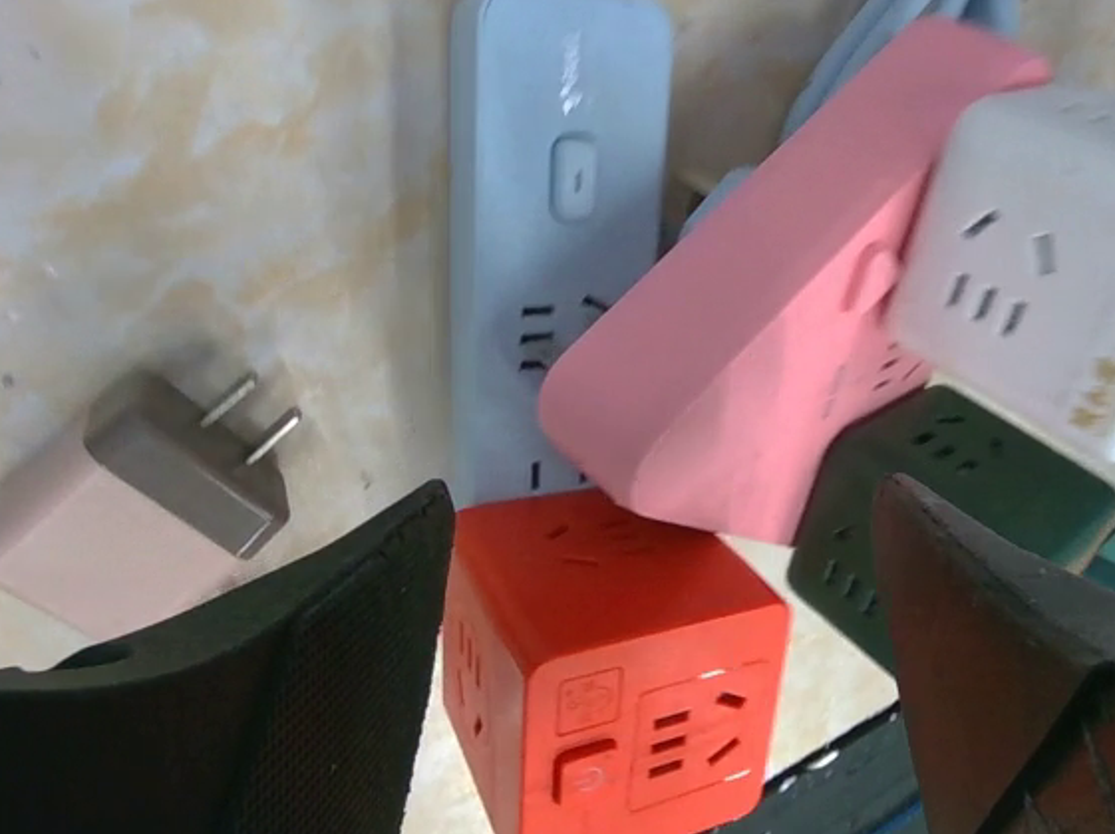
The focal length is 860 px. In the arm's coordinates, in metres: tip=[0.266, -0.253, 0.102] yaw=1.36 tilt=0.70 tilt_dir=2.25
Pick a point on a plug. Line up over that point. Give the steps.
Plug: at (1108, 221)
Going straight down, the gripper lands at: (616, 452)
Offset right in the image ≈ 0.081 m
Offset up in the image ≈ 0.045 m
Image right, in the arm's axes = (cos(yaw), sin(yaw)) = (cos(1.36), sin(1.36)) = (0.209, 0.978)
Image up, in the arm's axes = (-sin(yaw), cos(yaw)) = (-0.978, 0.209)
Move = offset right × image right + offset up × image up = 0.081 × (0.209, 0.978) + 0.045 × (-0.978, 0.209) = (-0.027, 0.089) m
Goal = tip + move = (0.266, -0.253) + (-0.027, 0.089) = (0.239, -0.164) m
Distance to move = √((-0.027)² + 0.089²) = 0.093 m
Lined up before the move (within 0.02 m)? 0.093 ≥ 0.02, so no
